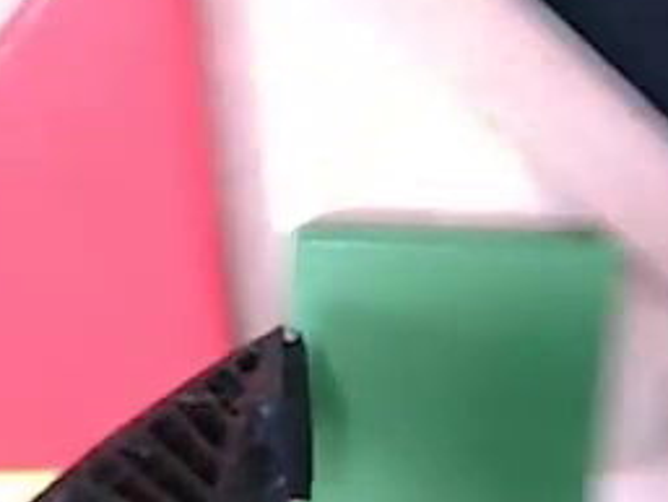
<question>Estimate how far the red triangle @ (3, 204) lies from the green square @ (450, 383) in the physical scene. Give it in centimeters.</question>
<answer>5.3</answer>
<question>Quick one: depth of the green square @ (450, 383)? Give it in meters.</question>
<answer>0.129</answer>
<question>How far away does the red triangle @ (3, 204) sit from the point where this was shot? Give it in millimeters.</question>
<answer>132</answer>
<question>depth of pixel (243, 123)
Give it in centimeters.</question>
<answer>12.8</answer>
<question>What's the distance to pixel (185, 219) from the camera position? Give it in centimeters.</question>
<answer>13.0</answer>
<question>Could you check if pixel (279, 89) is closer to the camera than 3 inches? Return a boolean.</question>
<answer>false</answer>
